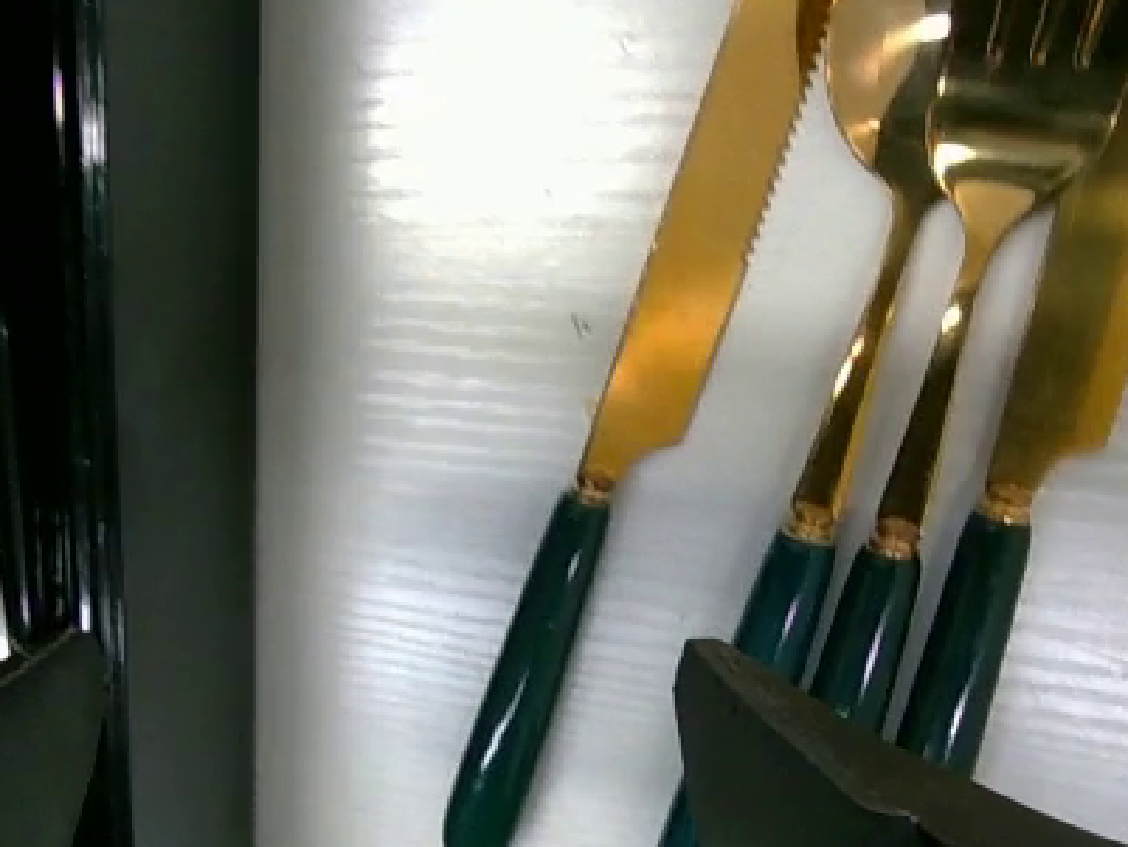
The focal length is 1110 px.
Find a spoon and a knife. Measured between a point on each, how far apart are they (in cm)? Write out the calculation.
Spoon: pixel (887, 26), depth ≈ 15.8 cm
Knife: pixel (729, 161), depth ≈ 17.4 cm
Gap in the image plane ≈ 2.4 cm
Depth gap = 17.4 − 15.8 = 1.6 cm
Distance = √(gap in the image plane² + depth gap²) = √(2.4² + 1.6²) = 2.9 cm
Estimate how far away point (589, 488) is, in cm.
19.5
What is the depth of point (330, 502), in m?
0.216
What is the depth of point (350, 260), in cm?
20.0
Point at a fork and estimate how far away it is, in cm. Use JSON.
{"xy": [1025, 111], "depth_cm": 15.7}
